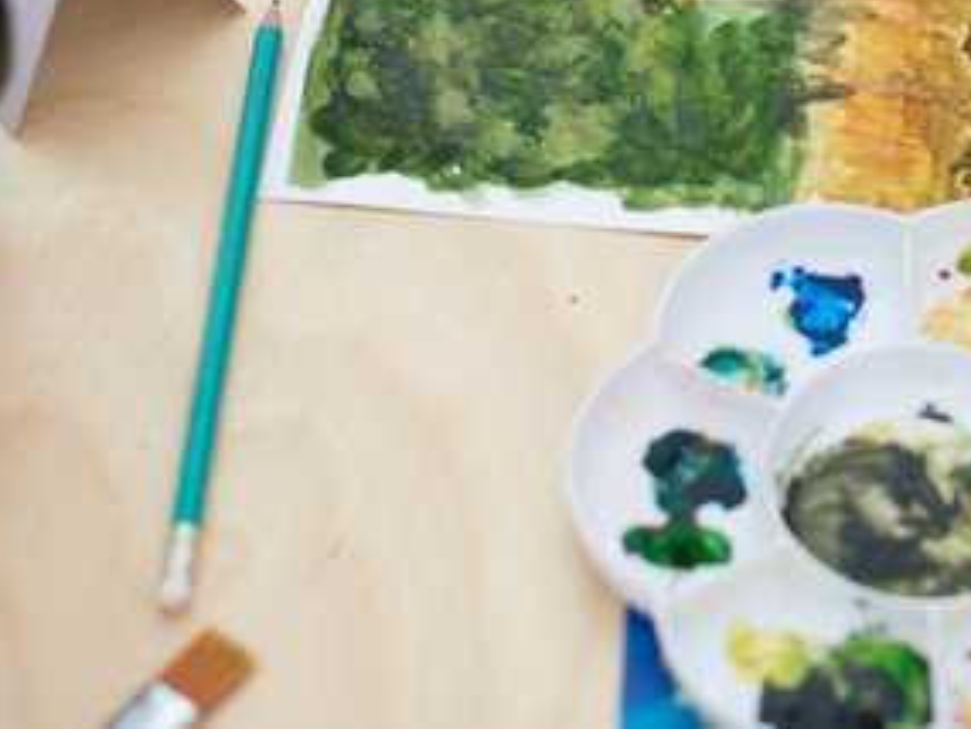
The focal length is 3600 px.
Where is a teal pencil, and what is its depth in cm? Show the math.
Location: (223, 315)
Edges: (168, 608), (277, 8)
Size in the image = √((277 − 168)² + (608 − 8)²) = 610 px
Real size ≈ 15.1 cm
Depth = focal length × real size / size in the image = 3600 × 15.1 / 610 = 89.1 cm
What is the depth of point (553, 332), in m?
0.907
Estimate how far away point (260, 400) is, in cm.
89.1
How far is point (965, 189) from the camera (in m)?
0.933
